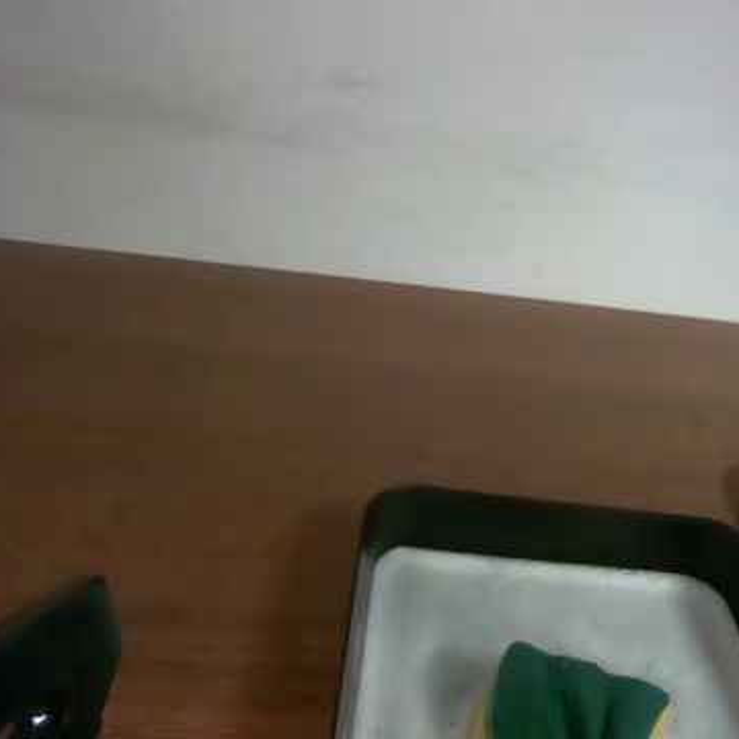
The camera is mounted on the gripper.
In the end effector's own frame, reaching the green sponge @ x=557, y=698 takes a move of 0.038m to the right, 0.138m down and 0.092m forward.
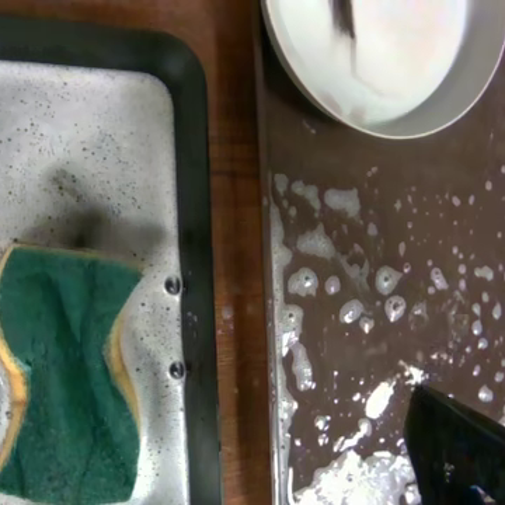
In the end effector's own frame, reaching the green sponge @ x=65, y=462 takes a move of 0.055m to the left, 0.107m down and 0.075m forward.
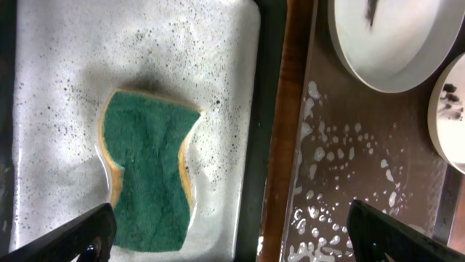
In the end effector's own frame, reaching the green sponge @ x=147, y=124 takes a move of 0.060m to the left, 0.003m up and 0.081m forward.
